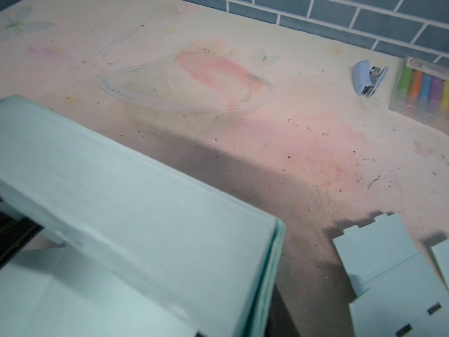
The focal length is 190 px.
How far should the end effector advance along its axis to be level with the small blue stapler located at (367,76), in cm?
28.3 centimeters
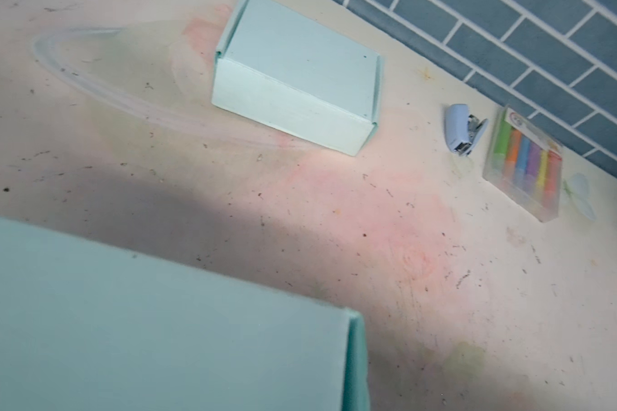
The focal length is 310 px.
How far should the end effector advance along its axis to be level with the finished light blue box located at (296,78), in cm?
24.6 centimeters
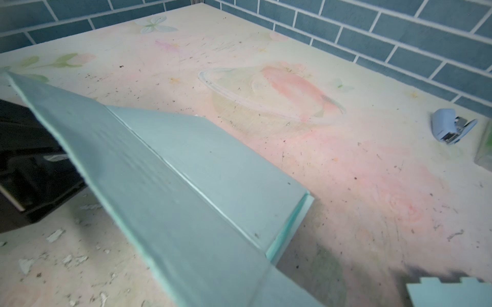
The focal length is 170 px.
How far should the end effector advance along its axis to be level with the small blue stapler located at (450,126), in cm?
19.8 centimeters
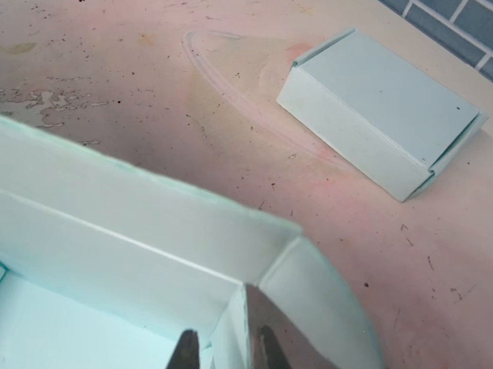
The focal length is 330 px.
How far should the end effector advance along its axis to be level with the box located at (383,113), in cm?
21.3 centimeters
